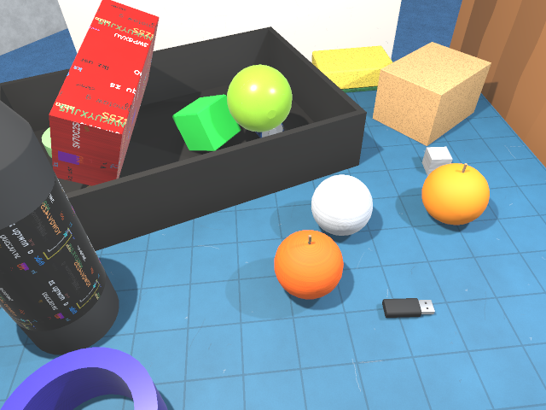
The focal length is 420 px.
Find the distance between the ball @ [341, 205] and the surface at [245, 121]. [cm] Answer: approximately 15.8 cm
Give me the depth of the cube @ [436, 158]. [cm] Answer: approximately 48.4 cm
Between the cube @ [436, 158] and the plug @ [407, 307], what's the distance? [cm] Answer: approximately 19.8 cm
